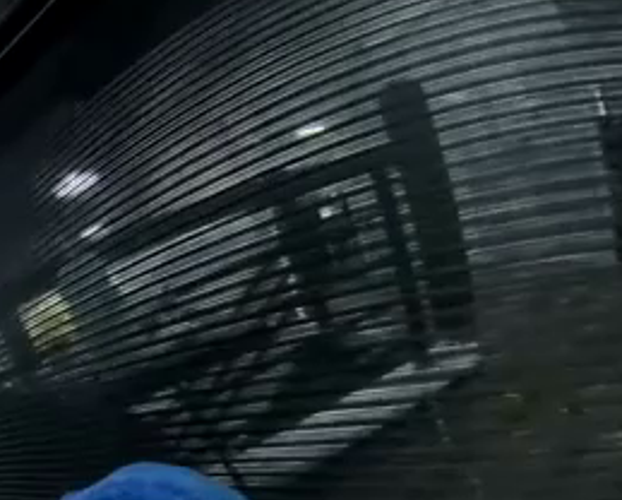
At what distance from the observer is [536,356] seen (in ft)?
0.345

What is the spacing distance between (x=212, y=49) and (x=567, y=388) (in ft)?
0.562

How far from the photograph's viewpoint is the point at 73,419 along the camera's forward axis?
145 millimetres

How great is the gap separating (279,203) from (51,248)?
119mm

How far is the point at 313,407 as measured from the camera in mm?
123

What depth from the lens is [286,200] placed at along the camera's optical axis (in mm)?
133

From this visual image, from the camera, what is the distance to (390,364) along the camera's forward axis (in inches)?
4.69

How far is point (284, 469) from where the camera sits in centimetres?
11.9

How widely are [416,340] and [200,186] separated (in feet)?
0.319

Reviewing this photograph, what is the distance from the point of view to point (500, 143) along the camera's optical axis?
0.386ft

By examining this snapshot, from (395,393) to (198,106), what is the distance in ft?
0.429

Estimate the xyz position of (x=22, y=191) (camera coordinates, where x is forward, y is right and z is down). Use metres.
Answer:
(0.168, -0.151, -0.044)

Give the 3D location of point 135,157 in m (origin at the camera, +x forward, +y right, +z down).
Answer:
(0.152, -0.073, -0.044)

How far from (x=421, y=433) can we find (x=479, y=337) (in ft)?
0.119

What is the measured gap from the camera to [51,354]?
6.00 inches

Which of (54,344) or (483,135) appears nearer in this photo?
(483,135)

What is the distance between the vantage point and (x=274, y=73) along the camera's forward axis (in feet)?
0.449

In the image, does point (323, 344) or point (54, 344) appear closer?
point (323, 344)

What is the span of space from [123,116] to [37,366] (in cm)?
13.5

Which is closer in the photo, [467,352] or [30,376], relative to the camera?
[467,352]

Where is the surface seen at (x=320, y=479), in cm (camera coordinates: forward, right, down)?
(11.5, 0.6, 8.2)
